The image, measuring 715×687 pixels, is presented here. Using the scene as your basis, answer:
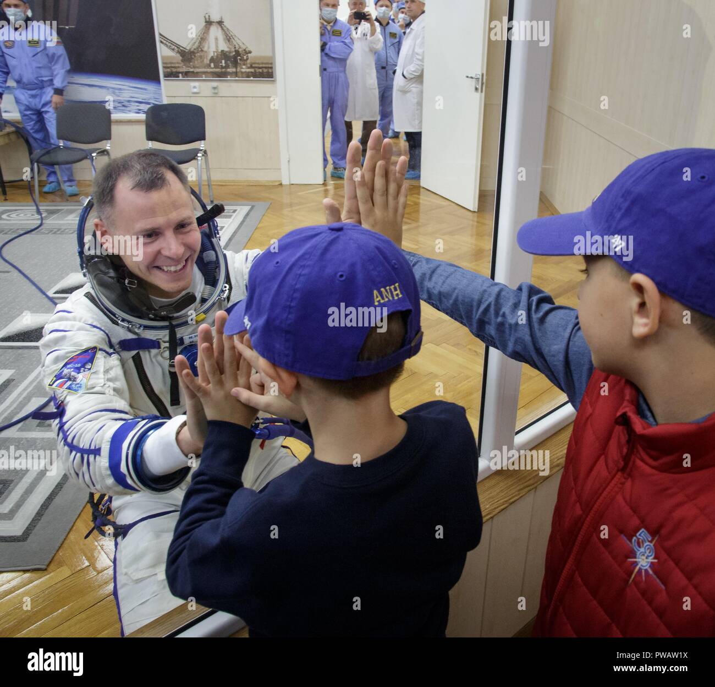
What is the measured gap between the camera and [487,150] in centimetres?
308

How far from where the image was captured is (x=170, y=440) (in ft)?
3.09

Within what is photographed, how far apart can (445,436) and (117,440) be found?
0.53 m

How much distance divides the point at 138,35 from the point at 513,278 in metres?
5.10

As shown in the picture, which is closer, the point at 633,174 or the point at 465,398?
the point at 633,174

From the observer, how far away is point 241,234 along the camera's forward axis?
4.02 meters

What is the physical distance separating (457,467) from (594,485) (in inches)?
9.3

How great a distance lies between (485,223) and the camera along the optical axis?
7.56 feet

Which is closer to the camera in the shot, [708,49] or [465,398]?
[708,49]

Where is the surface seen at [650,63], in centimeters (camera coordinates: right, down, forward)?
(70, -67, 145)

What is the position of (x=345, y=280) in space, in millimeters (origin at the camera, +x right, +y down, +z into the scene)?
(-13, -67, 650)

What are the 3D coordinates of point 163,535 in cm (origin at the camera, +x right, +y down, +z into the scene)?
(-37, 37, 117)

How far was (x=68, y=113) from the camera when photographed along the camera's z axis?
4547 millimetres

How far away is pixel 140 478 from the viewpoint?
38.0 inches

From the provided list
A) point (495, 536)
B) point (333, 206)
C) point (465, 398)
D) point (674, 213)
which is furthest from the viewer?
point (465, 398)

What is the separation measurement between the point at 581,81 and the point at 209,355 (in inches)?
42.7

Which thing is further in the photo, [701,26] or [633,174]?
[701,26]

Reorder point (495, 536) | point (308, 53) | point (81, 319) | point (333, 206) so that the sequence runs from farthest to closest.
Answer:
1. point (308, 53)
2. point (495, 536)
3. point (81, 319)
4. point (333, 206)

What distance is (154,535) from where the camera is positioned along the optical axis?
3.82 ft

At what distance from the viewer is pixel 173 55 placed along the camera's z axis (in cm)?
525

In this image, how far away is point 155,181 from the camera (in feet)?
3.79

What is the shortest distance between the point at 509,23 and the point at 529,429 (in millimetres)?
912

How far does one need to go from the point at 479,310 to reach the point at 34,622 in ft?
4.15
